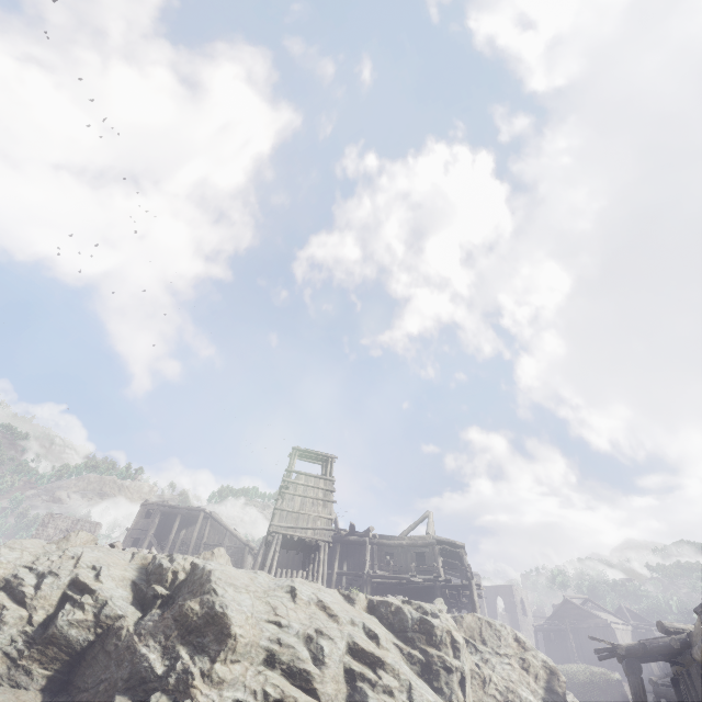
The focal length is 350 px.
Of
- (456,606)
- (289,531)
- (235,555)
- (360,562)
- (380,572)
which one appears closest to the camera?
(289,531)

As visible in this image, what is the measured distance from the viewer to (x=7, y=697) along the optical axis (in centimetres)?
948

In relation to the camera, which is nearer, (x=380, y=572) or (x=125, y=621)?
(x=125, y=621)

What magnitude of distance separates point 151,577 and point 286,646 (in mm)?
5438

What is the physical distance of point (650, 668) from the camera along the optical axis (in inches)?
1690

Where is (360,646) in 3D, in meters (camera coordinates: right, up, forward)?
(0.31, -9.85, 11.70)

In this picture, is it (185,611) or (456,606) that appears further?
(456,606)

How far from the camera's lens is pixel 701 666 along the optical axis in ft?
41.2

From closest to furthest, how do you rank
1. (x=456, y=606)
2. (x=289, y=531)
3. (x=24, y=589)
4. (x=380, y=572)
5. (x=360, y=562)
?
(x=24, y=589), (x=289, y=531), (x=380, y=572), (x=360, y=562), (x=456, y=606)

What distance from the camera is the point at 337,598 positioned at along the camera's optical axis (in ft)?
46.4

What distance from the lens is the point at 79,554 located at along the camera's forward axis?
41.7ft

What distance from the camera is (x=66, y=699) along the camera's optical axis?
32.3 feet

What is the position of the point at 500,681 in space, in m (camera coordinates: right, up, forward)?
(5.99, -13.23, 14.05)

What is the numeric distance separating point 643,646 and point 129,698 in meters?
17.6

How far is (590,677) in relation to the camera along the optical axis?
31250 mm

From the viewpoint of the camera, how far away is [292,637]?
11.1 meters

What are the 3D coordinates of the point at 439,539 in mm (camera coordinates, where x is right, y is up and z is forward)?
(6776, -14437, 26938)

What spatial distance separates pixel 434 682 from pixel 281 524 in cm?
1084

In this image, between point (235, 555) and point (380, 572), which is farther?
point (235, 555)

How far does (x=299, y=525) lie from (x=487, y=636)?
35.4ft

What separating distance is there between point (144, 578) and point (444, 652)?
1150 cm

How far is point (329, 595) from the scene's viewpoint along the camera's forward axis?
13.9 m

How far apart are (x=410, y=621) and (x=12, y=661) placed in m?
12.8
